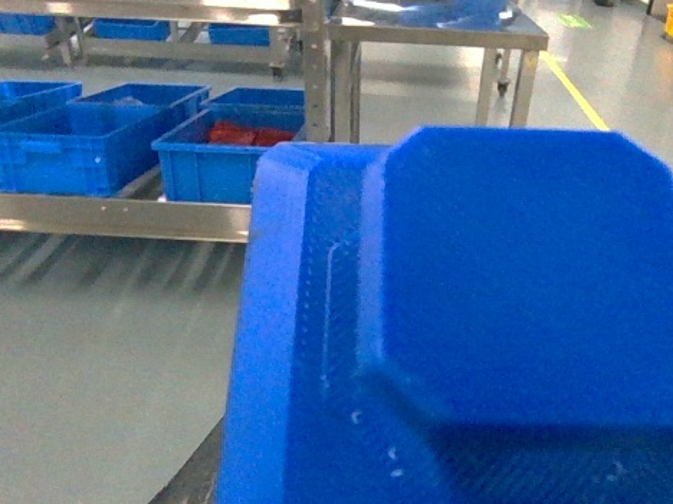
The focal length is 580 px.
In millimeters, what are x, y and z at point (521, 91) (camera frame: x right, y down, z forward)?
(473, -414, 1450)

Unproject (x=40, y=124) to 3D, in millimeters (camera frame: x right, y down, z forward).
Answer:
(-843, -368, 1727)

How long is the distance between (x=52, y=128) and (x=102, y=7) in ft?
2.18

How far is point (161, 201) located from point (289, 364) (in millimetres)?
1508

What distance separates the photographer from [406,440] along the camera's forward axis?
5.9 cm

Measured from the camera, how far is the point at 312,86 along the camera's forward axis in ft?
4.66

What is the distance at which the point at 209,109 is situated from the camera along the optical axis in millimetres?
1847

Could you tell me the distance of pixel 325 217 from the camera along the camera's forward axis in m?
0.07

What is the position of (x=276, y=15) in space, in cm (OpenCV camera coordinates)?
(-12.4, -50.0, 122.5)

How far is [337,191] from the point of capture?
0.07m

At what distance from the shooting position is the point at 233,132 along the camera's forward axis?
5.957ft

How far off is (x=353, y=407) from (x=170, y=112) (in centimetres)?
195.8

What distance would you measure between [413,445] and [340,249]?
0.93 inches

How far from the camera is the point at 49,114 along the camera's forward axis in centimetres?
176.2

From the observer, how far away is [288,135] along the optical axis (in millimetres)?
1761

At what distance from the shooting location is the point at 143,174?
5.570 ft
